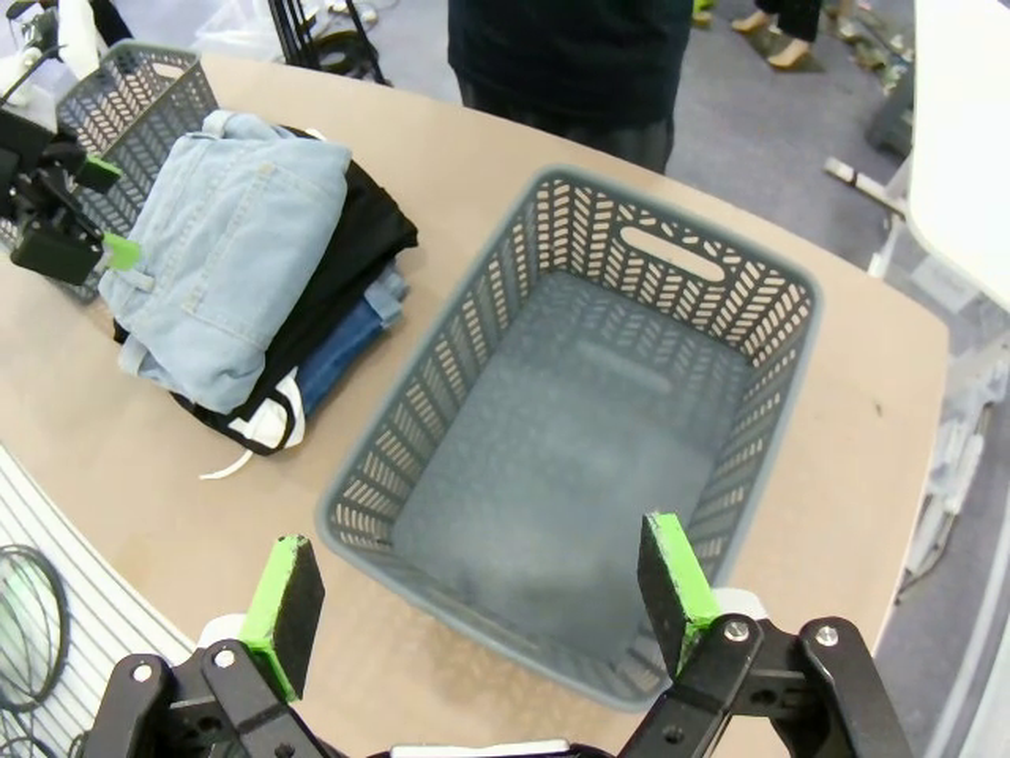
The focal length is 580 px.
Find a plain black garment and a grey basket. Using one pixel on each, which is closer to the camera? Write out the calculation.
Plain black garment: pixel (594, 62), depth ~ 59.1 cm
Grey basket: pixel (594, 386), depth ~ 46.0 cm
Comparison: 46.0 < 59.1
Closer to the camera: grey basket
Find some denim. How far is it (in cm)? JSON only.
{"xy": [232, 229], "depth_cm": 39.1}
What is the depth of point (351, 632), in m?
0.403
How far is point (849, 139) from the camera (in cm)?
171.2
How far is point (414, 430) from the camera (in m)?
0.391
